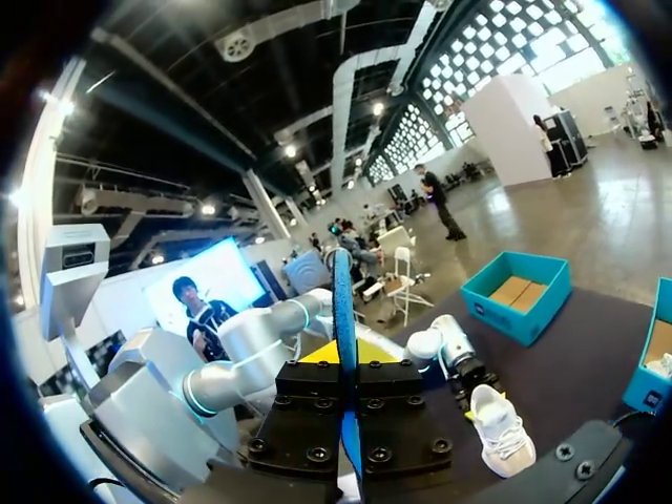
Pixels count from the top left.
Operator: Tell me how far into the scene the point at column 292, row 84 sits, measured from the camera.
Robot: roughly 385.7 centimeters
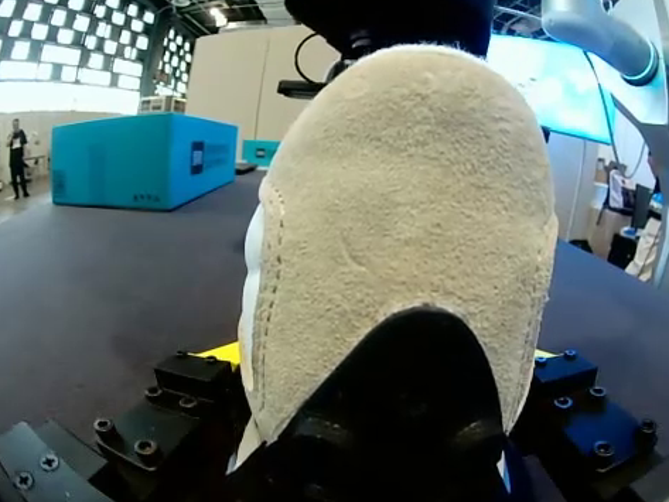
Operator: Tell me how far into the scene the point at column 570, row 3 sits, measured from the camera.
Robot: roughly 22.8 centimeters
